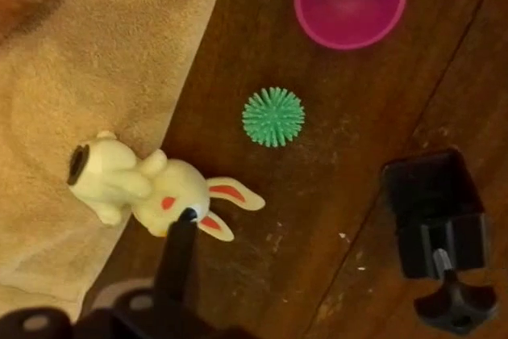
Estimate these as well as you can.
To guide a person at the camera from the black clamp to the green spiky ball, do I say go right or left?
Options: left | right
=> left
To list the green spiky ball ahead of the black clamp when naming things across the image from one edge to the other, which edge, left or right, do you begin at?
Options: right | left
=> left
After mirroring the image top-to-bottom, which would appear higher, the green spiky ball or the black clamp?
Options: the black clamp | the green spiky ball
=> the black clamp
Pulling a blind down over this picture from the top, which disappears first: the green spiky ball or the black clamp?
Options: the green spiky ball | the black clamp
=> the green spiky ball
